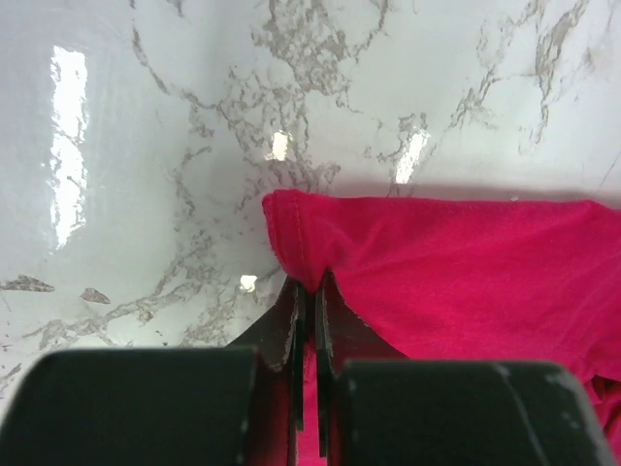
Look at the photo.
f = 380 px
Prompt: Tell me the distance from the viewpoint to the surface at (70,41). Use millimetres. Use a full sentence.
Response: The range from the camera to the surface at (70,41) is 98 millimetres.

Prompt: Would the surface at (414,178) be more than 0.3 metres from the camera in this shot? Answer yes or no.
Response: no

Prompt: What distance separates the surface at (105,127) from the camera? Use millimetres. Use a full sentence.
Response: From the lens, the surface at (105,127) is about 109 millimetres away.

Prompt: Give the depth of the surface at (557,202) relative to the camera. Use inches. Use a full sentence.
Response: The distance from the camera to the surface at (557,202) is 7.1 inches.

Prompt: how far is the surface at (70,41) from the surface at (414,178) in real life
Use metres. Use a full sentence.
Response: The 3D distance between the surface at (414,178) and the surface at (70,41) comes to 0.119 metres.

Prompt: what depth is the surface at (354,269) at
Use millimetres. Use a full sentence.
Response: Measured from the camera, the surface at (354,269) is 156 millimetres away.

